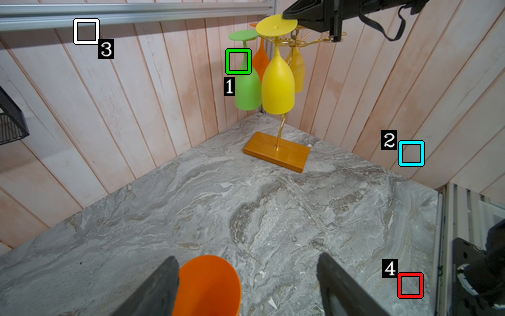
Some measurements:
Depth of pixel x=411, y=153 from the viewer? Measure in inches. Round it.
23 inches
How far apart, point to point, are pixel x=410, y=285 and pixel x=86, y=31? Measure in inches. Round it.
32 inches
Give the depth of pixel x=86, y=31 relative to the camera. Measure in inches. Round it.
14 inches
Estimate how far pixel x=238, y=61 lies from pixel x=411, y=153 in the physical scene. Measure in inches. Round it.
27 inches
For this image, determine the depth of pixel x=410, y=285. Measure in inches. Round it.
14 inches
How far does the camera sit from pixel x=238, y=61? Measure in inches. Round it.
27 inches
